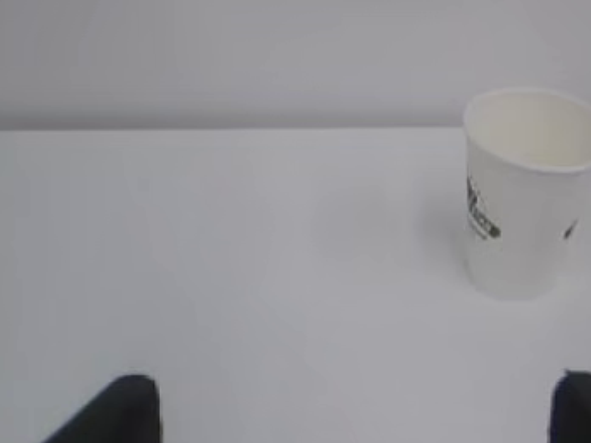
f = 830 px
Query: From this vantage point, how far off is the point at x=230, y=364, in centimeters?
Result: 50.6
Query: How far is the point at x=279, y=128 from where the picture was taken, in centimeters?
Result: 73.2
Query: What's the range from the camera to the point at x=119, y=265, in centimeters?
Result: 57.6
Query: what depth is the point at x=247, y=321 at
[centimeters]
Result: 53.2
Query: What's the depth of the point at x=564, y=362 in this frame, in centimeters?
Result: 49.9
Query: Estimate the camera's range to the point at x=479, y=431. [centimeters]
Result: 46.3
